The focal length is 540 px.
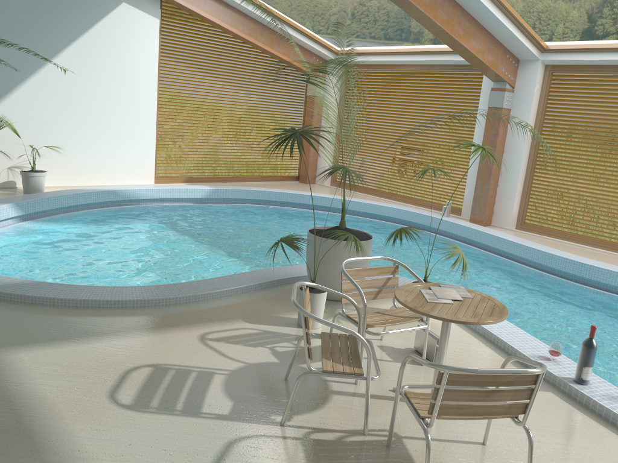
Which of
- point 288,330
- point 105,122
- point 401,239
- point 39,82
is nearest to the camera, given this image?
point 288,330

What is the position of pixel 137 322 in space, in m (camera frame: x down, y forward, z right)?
(0.74, 4.34, -1.39)

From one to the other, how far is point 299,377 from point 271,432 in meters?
0.35

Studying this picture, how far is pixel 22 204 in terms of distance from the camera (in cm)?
803

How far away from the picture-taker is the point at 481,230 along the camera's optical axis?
9263 mm

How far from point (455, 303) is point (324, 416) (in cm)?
106

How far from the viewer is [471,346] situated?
4.51m

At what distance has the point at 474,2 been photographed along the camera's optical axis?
7.87 metres

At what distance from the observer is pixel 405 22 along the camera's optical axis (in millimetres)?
17411

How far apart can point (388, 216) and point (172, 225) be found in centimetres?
446

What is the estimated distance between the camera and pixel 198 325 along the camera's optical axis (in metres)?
4.39

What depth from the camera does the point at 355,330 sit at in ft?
15.2

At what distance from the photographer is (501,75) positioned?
9.32 m

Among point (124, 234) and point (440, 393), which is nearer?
point (440, 393)

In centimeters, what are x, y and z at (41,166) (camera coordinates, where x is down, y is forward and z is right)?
(-116, 961, -480)

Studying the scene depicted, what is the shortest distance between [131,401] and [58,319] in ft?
4.71

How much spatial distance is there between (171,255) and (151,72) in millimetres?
5028

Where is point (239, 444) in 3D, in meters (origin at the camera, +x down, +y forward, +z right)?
(1.16, 2.91, -0.38)

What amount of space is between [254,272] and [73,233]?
357 cm

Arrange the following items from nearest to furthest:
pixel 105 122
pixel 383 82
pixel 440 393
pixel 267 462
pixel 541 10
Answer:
1. pixel 440 393
2. pixel 267 462
3. pixel 105 122
4. pixel 383 82
5. pixel 541 10

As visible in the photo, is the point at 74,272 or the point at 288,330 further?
the point at 74,272

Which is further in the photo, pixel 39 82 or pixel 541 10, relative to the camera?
pixel 541 10

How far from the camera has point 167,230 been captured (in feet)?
28.0
